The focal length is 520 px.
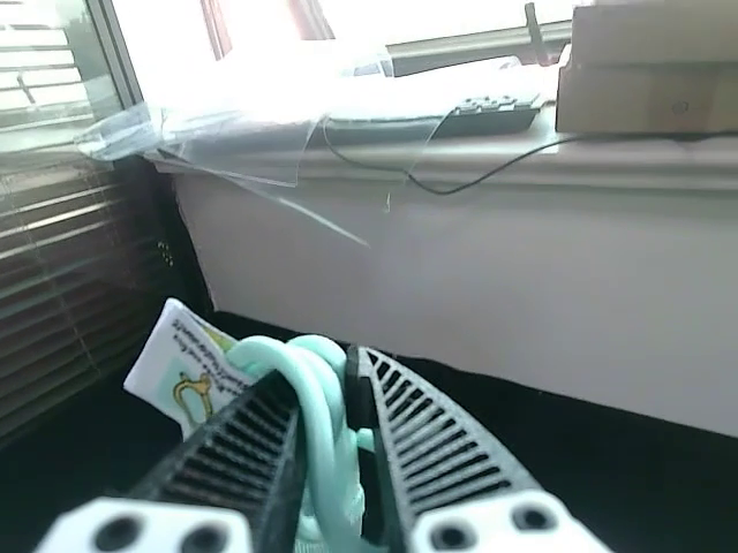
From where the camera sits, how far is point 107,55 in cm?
74.4

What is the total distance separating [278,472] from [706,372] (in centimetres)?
47.8

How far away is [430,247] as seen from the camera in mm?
559

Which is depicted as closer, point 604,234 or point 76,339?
point 604,234

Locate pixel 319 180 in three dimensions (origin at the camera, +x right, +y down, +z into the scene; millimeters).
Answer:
(-52, -106, 609)

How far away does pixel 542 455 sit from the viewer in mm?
502

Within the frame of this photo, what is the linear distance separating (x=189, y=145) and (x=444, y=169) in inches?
13.57

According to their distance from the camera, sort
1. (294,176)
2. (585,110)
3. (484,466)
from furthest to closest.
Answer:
(294,176) → (585,110) → (484,466)

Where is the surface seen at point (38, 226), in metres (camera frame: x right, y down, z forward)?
(-0.431, -0.059, 0.694)

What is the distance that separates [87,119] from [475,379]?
633mm

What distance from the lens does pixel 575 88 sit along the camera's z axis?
0.408 m

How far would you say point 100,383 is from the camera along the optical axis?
2.570ft

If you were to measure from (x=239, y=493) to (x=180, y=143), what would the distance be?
648 millimetres

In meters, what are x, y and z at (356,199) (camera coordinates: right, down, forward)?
(-0.009, -0.080, 0.588)

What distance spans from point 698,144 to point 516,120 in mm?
152

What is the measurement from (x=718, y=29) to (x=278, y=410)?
401 millimetres

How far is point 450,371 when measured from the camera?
648mm

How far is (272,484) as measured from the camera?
90mm

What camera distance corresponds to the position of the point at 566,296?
495 mm

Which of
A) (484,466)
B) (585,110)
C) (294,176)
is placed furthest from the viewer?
(294,176)

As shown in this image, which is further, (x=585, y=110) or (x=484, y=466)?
(x=585, y=110)

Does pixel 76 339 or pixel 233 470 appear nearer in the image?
pixel 233 470

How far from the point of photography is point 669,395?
0.485 metres
